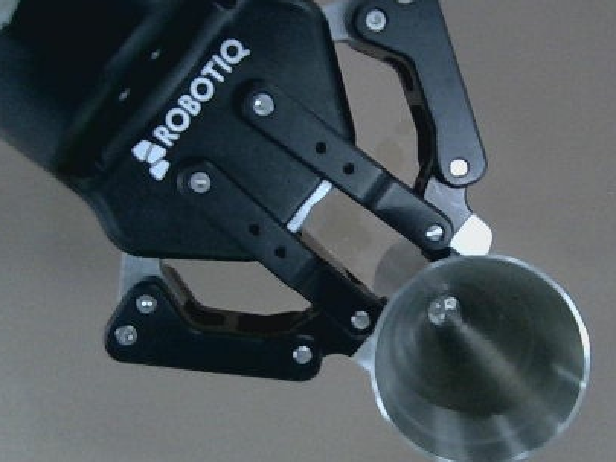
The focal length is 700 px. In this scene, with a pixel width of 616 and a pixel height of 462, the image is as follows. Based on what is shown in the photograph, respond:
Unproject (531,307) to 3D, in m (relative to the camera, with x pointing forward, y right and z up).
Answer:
(0.160, 0.052, -0.018)

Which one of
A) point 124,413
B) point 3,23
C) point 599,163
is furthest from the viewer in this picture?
point 124,413

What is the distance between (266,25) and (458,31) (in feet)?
0.865

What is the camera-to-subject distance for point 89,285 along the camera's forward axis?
0.439m

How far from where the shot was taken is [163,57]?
176 millimetres

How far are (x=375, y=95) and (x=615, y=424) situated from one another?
0.760 feet

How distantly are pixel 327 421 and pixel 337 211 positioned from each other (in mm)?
122

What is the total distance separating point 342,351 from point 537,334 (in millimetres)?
56

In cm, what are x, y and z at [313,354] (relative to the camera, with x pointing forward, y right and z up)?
(19.4, 0.1, -3.4)

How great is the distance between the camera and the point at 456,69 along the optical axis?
18.4cm

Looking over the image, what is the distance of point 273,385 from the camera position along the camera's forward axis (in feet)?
1.336

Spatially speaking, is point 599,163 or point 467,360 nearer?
point 467,360

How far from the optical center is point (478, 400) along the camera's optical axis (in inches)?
6.73

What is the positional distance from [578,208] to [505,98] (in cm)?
7.7

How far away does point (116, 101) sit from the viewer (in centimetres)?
17.4

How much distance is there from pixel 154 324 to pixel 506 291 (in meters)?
0.093

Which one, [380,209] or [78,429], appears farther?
[78,429]

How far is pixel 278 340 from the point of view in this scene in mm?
193

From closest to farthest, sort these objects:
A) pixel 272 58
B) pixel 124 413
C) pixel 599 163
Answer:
pixel 272 58
pixel 599 163
pixel 124 413

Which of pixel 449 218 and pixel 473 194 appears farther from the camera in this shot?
pixel 473 194

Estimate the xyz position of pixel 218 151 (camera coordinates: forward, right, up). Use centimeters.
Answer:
(18.6, -2.3, 2.0)

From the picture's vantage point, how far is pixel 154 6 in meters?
0.166

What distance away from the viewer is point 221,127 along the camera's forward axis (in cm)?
18.6
